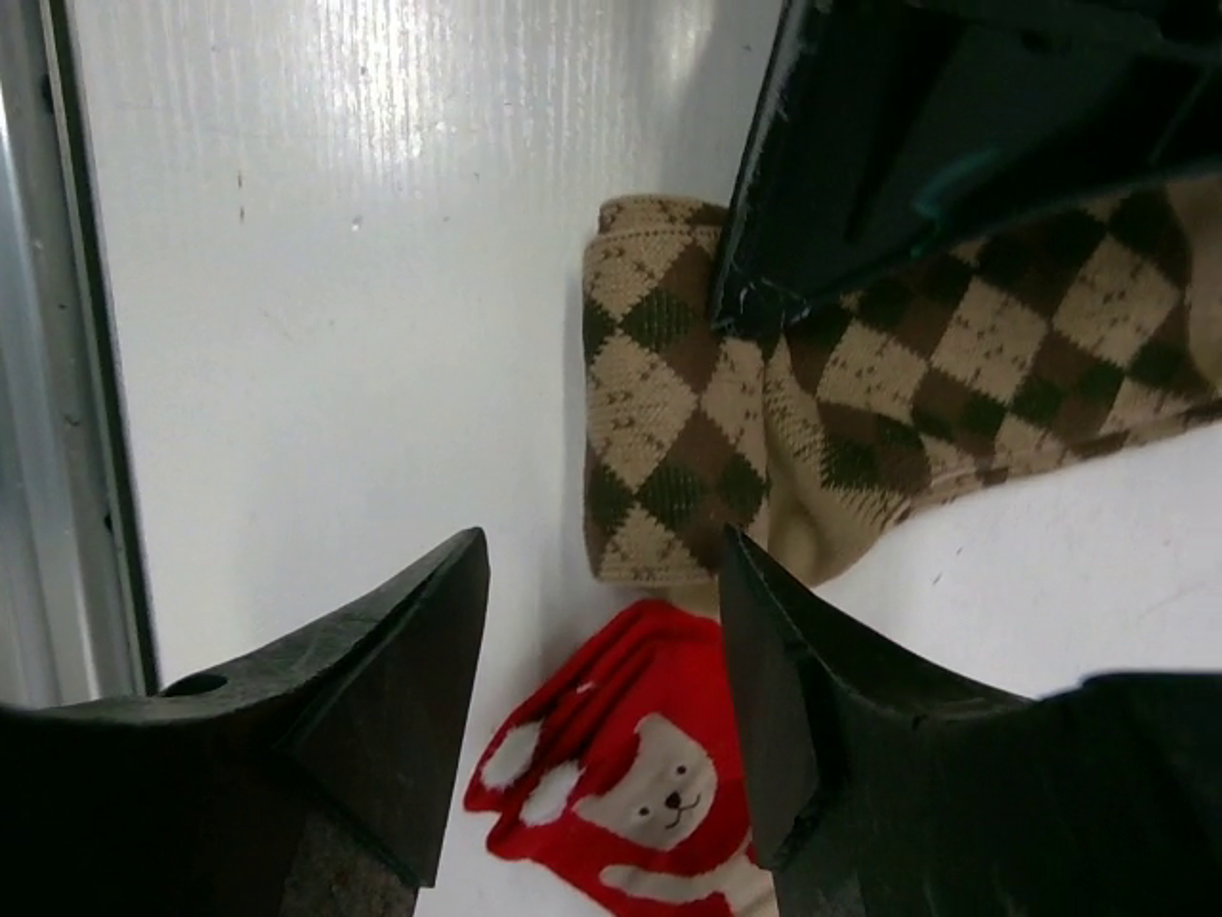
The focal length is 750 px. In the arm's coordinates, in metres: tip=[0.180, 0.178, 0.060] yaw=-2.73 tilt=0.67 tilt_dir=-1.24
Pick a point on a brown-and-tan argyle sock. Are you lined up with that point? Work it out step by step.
Brown-and-tan argyle sock: pixel (1037, 348)
Spot straight below the gripper: (598, 519)
Offset right in the picture ≈ 0.112 m
Offset up in the picture ≈ 0.036 m
Picture right, in the arm's axes = (cos(yaw), sin(yaw)) = (cos(-2.73), sin(-2.73)) = (-0.916, -0.400)
Picture up, in the arm's axes = (-sin(yaw), cos(yaw)) = (0.400, -0.916)
Move = offset right · picture right + offset up · picture up = 0.112 · (-0.916, -0.400) + 0.036 · (0.400, -0.916) = (-0.088, -0.078) m
Target = tip + move = (0.180, 0.178) + (-0.088, -0.078) = (0.092, 0.100) m
Distance to move = √((-0.088)² + (-0.078)²) = 0.118 m
Lined up (within 0.02 m)? 0.118 ≥ 0.02, so no
